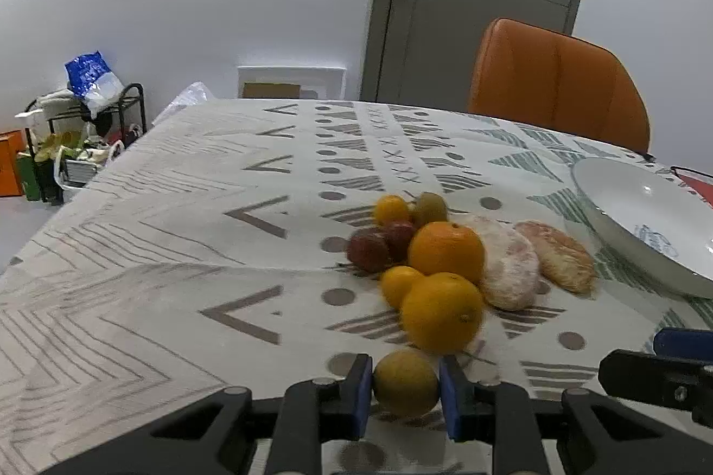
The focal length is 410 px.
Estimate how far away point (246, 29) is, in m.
1.328
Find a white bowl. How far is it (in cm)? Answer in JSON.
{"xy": [663, 228], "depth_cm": 34.7}
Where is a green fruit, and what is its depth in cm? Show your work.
Pixel: (431, 209)
Opposite edges: (412, 212), (445, 203)
Apparent size = √((445 - 412)² + (212 - 203)²) = 34 px
Physical size ≈ 2.3 cm
Depth = focal length × physical size / apparent size = 410 × 2.3 / 34 = 27.7 cm
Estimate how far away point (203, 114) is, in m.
0.408
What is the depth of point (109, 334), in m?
0.159
